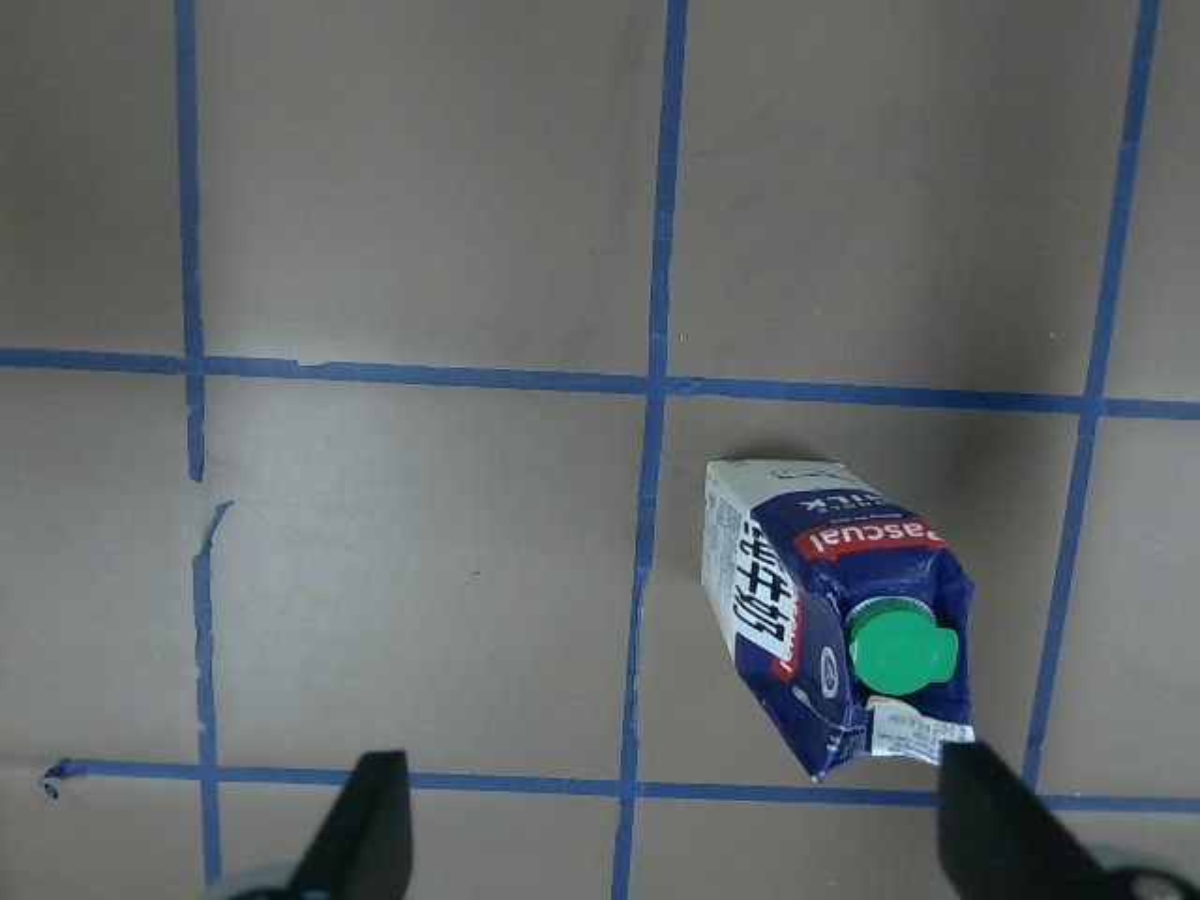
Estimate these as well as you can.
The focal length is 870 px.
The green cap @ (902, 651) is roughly 3.5 cm across.
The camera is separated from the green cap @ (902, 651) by 29.4 cm.
